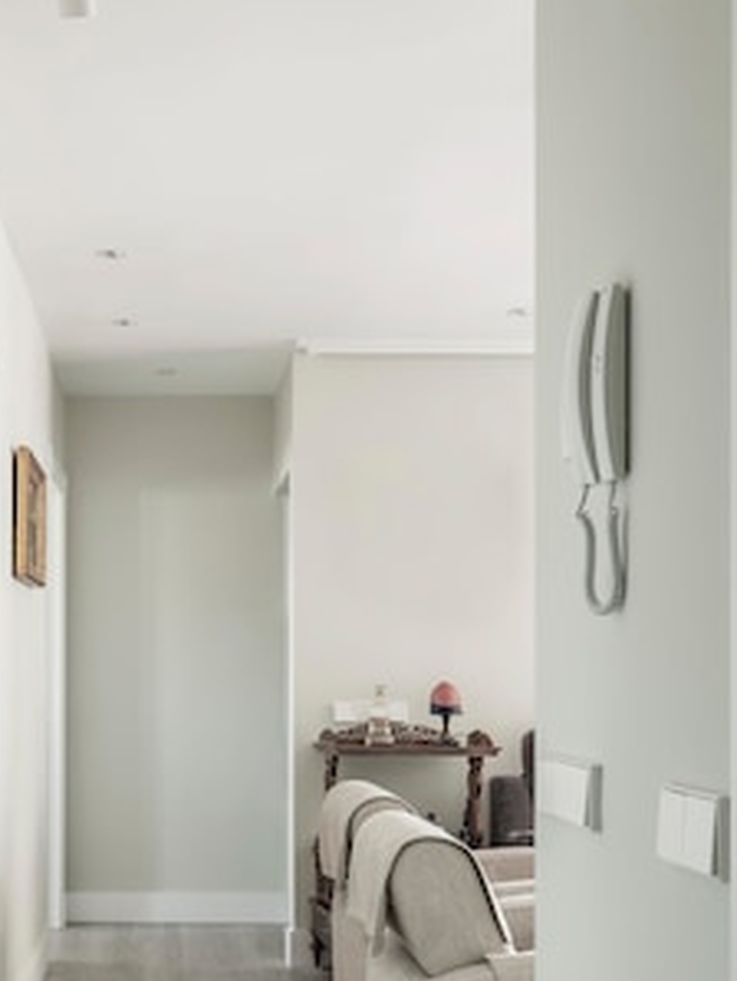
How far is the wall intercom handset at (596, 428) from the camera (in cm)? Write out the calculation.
Endpoints: (601, 286), (601, 617)
Real span: about 38.1 cm
Span in the image = 617 - 286 = 331 px
Focal length: about 1510 px
Distance from the camera = focal length * real span / span in the image = 1510 * 38.1 / 331 = 173.8 cm
